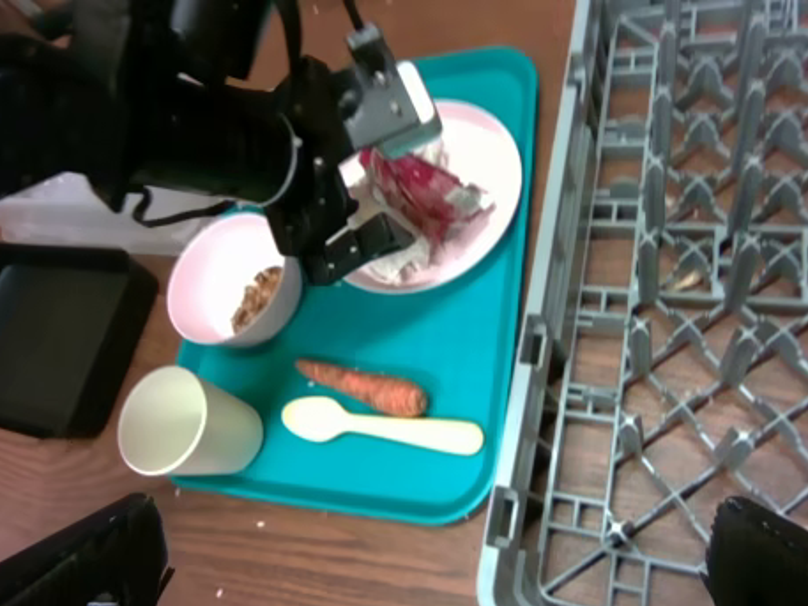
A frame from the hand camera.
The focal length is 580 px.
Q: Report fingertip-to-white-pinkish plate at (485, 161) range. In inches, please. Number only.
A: 16.7
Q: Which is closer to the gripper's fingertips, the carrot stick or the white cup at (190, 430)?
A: carrot stick
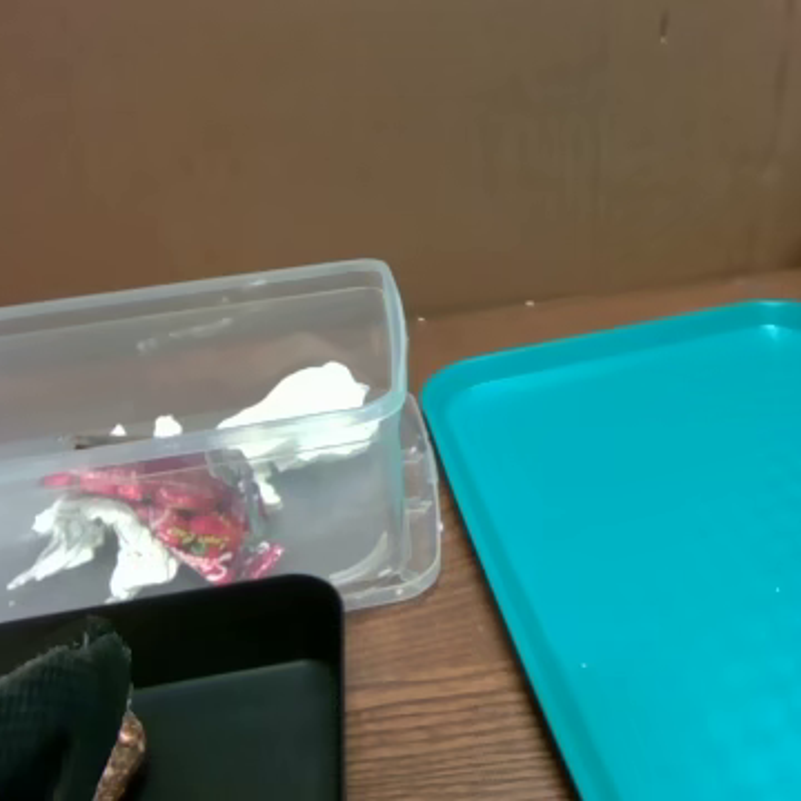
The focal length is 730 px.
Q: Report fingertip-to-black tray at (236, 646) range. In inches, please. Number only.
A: 9.2
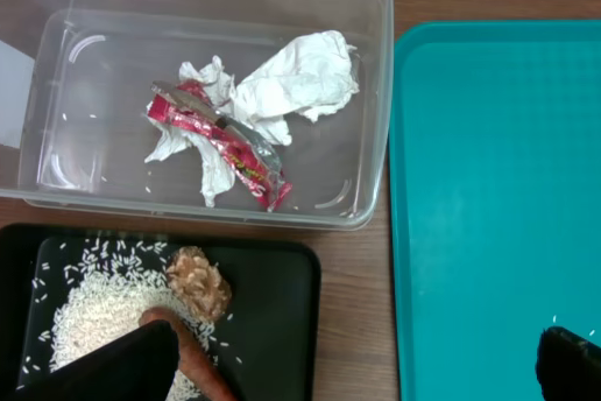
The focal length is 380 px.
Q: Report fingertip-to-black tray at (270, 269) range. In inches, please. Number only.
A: 10.4
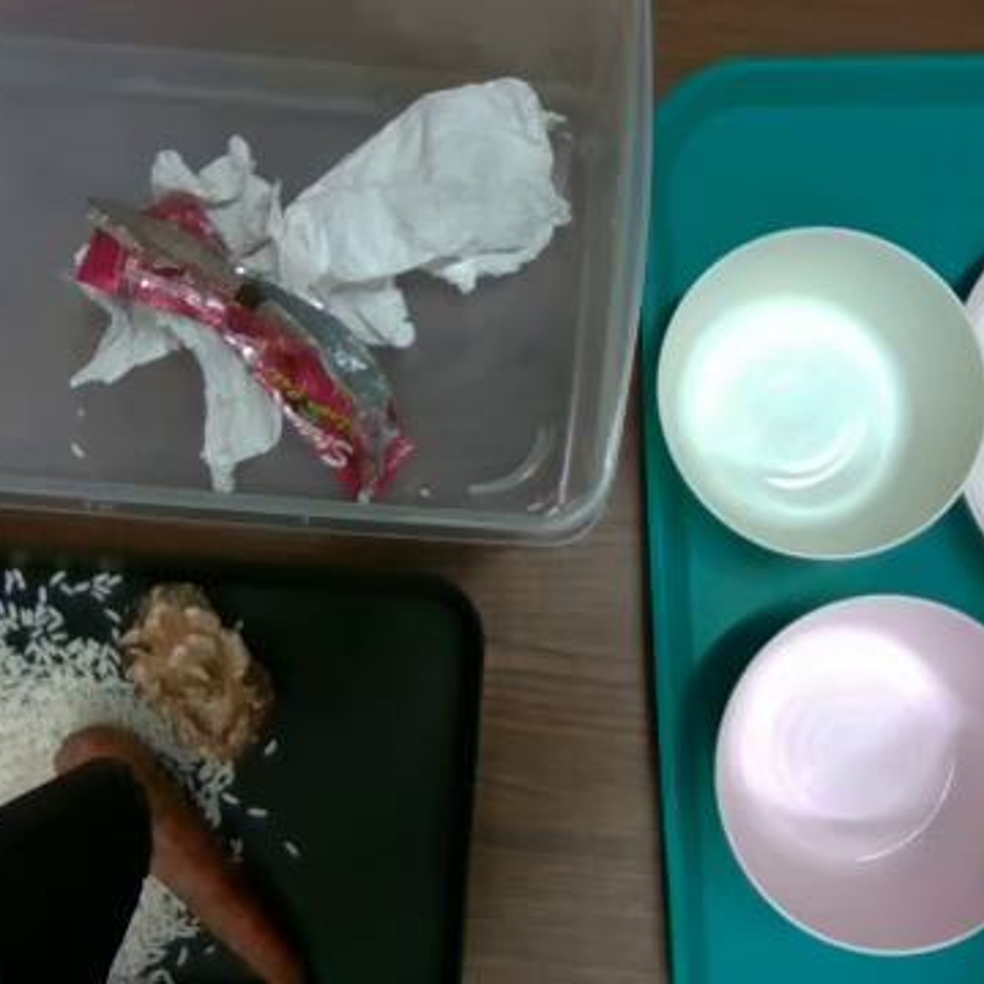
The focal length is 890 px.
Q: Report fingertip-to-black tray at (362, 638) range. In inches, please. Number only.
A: 10.4
